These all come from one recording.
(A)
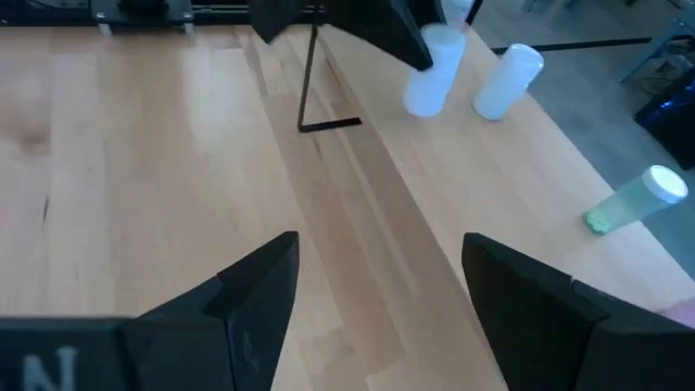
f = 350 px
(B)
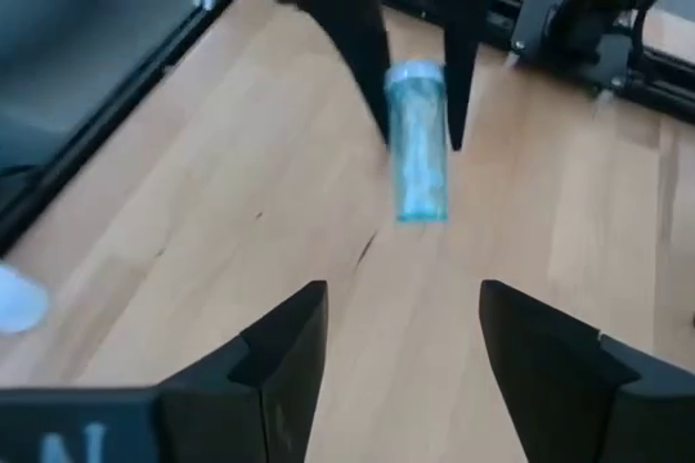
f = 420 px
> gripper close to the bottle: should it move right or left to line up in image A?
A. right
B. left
A.
